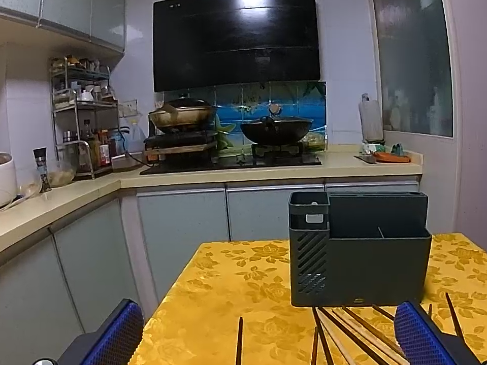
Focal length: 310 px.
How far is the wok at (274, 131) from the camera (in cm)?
133.4
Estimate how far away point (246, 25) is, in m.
1.341
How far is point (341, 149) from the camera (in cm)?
160.3
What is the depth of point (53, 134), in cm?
117.0
